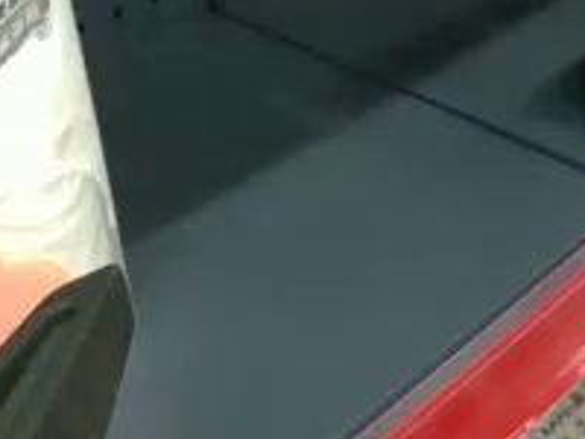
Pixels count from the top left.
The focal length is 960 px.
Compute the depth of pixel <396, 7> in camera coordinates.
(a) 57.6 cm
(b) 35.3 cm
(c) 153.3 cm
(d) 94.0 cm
(a) 57.6 cm
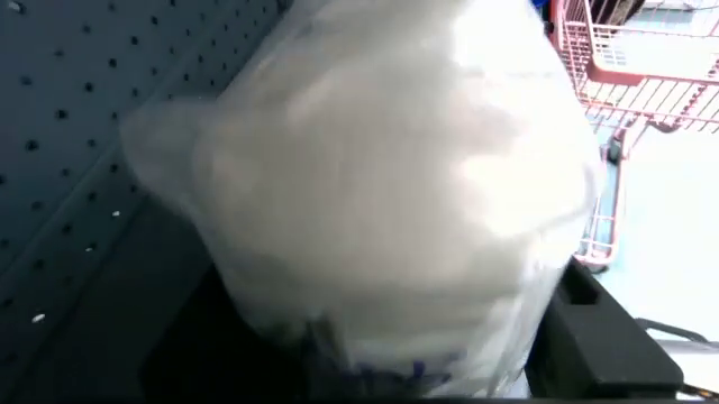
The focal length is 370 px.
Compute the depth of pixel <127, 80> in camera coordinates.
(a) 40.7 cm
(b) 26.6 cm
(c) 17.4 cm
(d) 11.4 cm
(b) 26.6 cm
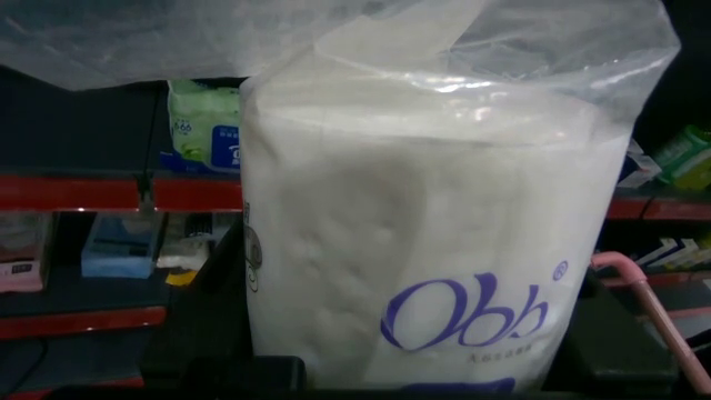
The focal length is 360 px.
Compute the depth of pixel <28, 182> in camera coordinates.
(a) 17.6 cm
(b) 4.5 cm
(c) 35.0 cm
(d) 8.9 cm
(c) 35.0 cm
